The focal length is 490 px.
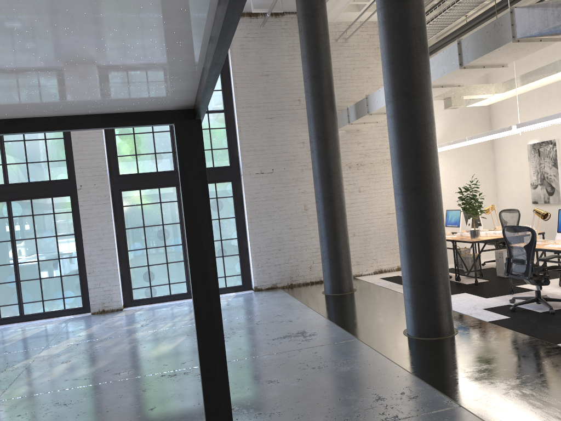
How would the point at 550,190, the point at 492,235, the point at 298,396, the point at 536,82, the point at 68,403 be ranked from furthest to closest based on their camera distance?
the point at 550,190
the point at 492,235
the point at 536,82
the point at 68,403
the point at 298,396

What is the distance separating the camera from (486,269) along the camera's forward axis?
929cm

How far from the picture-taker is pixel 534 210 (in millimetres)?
6830

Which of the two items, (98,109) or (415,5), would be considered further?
(415,5)

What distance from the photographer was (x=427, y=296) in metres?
5.38

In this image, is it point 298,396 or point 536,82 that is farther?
point 536,82

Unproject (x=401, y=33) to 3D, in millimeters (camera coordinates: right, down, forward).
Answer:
(1325, -2017, 5305)

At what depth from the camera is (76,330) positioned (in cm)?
762

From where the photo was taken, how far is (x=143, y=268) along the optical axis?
30.6ft

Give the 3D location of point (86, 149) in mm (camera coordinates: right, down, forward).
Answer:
(-3514, -1241, 8790)

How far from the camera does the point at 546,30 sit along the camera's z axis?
440 centimetres

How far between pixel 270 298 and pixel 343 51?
17.0ft

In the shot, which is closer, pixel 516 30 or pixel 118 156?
pixel 516 30

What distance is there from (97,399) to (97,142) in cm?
550

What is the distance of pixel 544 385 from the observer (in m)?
3.88

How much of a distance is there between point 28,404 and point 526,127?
24.6 feet

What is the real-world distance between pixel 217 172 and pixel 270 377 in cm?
560

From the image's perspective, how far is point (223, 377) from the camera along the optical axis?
2.89m

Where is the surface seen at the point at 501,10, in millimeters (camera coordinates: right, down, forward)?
(3646, -3426, 8011)

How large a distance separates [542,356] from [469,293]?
2.94 m

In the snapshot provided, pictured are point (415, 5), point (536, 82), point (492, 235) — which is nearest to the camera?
point (415, 5)

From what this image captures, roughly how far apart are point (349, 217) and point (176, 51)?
27.1 ft

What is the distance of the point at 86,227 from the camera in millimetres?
8798
